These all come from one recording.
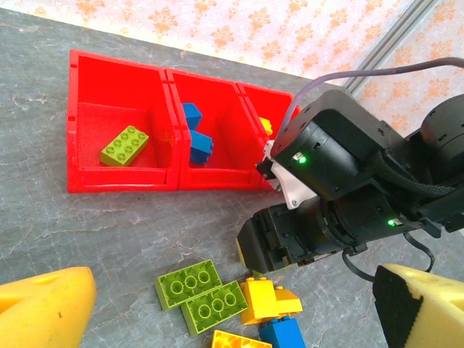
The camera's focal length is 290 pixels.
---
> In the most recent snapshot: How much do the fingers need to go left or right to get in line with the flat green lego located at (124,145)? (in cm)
14.0 centimeters to the left.
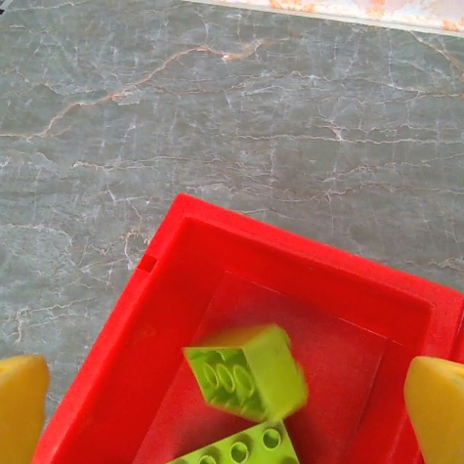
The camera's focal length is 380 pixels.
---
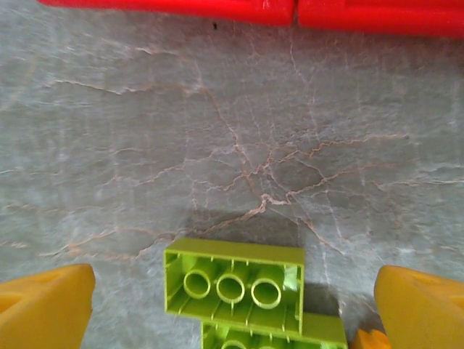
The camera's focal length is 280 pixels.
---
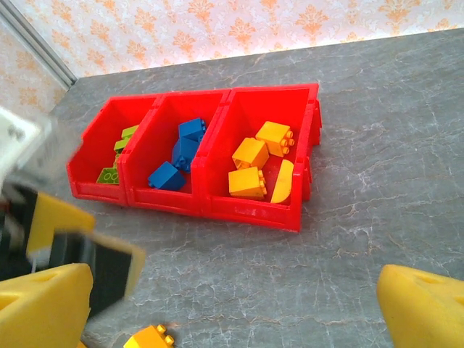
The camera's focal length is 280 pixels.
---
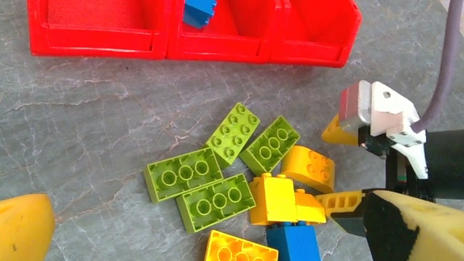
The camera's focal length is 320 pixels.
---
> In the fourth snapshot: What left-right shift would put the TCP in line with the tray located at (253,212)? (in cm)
2.1 centimeters to the right.
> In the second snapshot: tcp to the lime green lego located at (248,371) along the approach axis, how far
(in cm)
5.7 centimeters.
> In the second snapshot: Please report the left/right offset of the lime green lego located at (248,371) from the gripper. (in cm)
0.9 centimeters to the right.
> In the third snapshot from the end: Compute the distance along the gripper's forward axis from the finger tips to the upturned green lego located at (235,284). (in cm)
2.7 centimeters.
